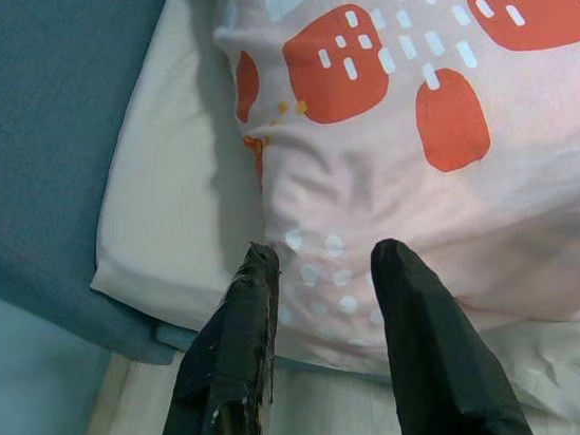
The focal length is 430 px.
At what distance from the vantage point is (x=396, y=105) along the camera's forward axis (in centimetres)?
23.9

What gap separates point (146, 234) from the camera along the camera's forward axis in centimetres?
38.8

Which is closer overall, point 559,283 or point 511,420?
point 511,420

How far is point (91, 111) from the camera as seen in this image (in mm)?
401

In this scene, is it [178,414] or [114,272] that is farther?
[114,272]

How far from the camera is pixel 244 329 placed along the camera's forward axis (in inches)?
2.91

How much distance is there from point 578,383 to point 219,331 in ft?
1.221

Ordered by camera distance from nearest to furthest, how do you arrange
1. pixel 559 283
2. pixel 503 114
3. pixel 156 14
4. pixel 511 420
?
pixel 511 420, pixel 503 114, pixel 559 283, pixel 156 14

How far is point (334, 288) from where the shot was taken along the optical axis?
243 millimetres

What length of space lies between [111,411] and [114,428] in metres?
0.031

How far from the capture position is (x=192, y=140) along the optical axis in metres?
0.423

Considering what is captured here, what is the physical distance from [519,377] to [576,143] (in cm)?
20.3

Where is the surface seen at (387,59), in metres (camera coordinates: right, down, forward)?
(0.055, -0.089, 0.247)

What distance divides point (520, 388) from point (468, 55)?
26.8cm

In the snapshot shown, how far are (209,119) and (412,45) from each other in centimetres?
23.7

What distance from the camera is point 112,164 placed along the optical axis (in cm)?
43.1

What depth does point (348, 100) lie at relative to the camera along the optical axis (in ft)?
0.814

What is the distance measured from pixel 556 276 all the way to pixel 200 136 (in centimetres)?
31.7

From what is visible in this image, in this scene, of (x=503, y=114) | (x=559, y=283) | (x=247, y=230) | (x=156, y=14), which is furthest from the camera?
(x=156, y=14)

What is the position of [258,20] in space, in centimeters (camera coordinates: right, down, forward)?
(-2.4, -14.9, 32.9)

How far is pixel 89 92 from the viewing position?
39.7 cm

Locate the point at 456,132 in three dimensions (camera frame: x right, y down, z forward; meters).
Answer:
(0.089, -0.045, 0.231)
